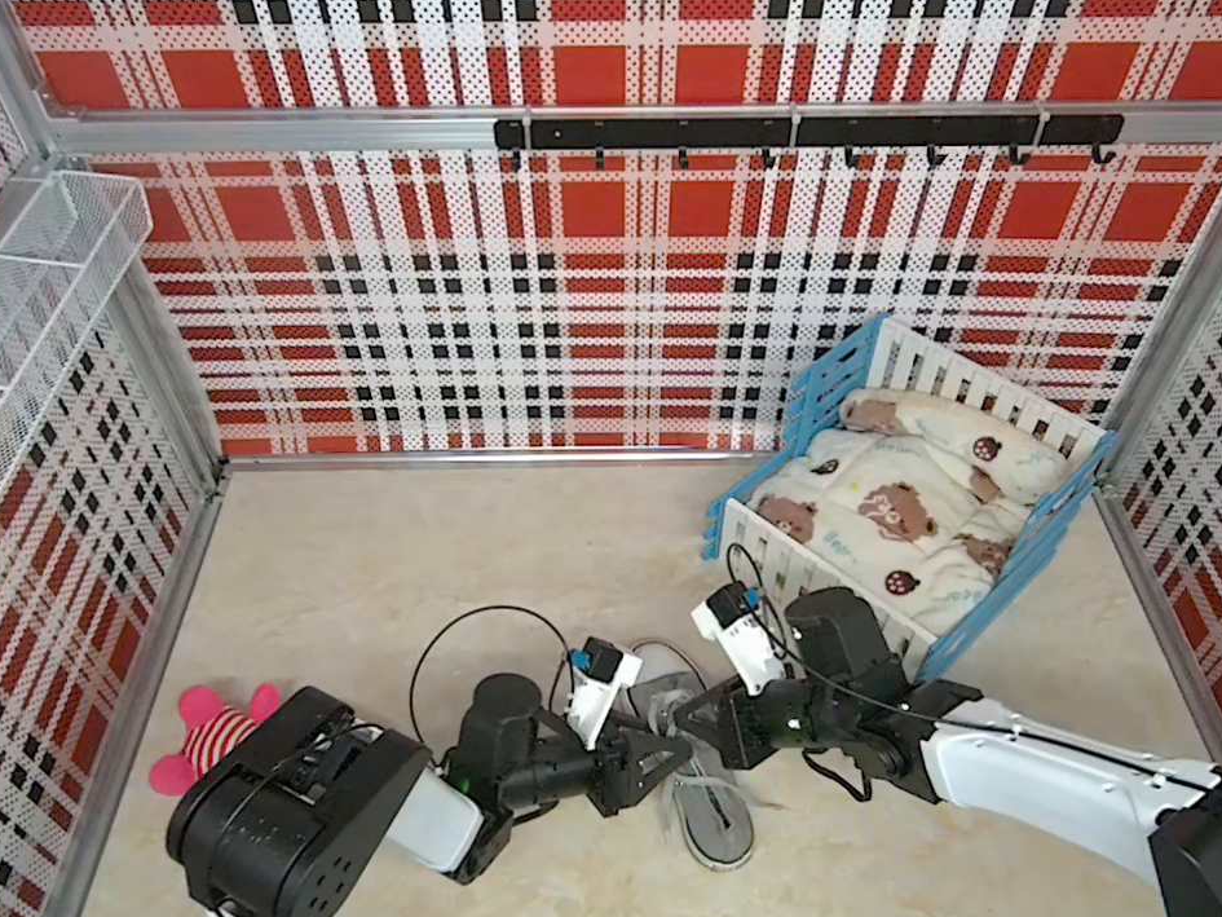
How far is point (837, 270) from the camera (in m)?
1.082
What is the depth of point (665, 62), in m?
0.885
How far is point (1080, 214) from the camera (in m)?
1.014
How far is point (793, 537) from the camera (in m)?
1.034
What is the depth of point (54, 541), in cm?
95.6
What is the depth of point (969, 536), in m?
1.037
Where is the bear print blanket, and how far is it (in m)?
(925, 503), 1.041 m
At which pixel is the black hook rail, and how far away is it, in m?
(1015, 132), 0.903 m
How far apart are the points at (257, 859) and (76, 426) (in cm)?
68.9
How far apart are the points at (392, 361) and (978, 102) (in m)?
0.716
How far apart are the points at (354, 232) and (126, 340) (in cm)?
29.4
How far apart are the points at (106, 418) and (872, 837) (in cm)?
93.2
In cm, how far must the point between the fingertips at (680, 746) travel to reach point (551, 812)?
13.7
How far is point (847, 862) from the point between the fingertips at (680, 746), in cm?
19.2
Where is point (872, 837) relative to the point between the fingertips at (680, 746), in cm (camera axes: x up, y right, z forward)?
-9.2, 18.7, 1.9
